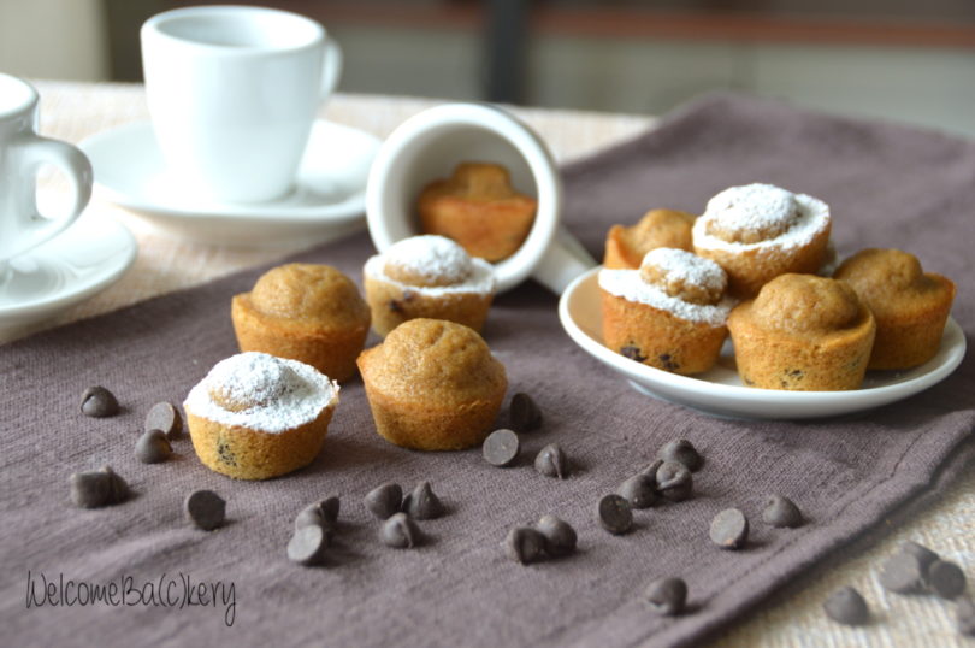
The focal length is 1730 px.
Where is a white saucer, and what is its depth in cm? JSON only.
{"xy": [728, 383], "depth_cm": 53.4}
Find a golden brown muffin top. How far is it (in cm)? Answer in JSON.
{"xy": [433, 363], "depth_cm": 49.6}
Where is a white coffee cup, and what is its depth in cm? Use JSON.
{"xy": [474, 142], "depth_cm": 63.2}
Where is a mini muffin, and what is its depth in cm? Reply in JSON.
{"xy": [260, 416], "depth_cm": 47.5}
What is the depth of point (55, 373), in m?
0.523
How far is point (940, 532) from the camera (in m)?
0.461
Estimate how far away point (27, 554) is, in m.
0.434
